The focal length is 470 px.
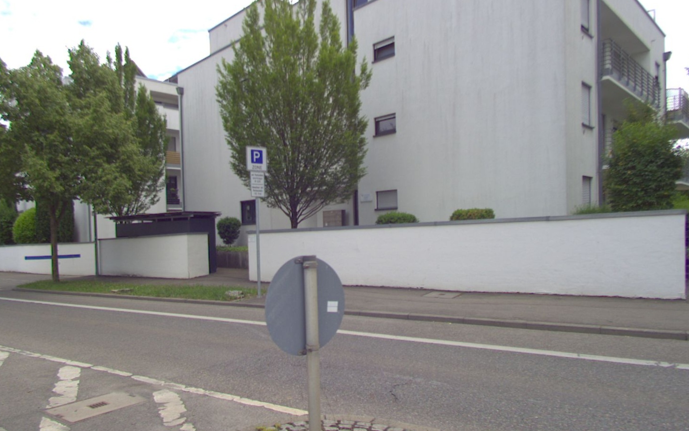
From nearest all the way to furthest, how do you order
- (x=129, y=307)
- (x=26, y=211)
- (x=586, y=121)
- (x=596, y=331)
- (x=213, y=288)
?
(x=596, y=331)
(x=129, y=307)
(x=213, y=288)
(x=586, y=121)
(x=26, y=211)

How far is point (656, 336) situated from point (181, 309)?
8.50 metres

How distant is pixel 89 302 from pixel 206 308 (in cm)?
403

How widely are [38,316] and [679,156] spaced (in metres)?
14.9

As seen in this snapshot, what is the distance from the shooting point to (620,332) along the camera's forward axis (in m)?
7.19

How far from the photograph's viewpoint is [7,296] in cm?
1446

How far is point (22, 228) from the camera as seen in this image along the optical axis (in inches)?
1108

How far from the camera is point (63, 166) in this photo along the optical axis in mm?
15728

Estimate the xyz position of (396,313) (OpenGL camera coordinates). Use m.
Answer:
(0.96, -1.78, -8.91)

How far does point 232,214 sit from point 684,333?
18.5 meters

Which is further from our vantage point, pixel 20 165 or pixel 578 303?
pixel 20 165

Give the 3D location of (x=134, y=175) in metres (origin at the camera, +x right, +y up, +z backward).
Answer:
(-8.02, 1.51, -17.31)

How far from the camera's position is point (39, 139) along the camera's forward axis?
15.2 metres

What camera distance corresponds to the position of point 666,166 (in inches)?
454

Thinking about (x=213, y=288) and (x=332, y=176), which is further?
(x=332, y=176)

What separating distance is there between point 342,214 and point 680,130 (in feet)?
40.4

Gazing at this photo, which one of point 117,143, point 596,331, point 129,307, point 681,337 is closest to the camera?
point 681,337

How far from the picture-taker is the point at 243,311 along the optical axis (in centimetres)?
977

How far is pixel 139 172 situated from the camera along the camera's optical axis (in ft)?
56.8

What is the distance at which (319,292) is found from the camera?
39.0 ft

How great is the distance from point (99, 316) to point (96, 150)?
928 cm

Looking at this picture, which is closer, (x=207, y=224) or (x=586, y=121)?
(x=586, y=121)

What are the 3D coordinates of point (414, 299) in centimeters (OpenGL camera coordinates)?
(147, -175, -1025)
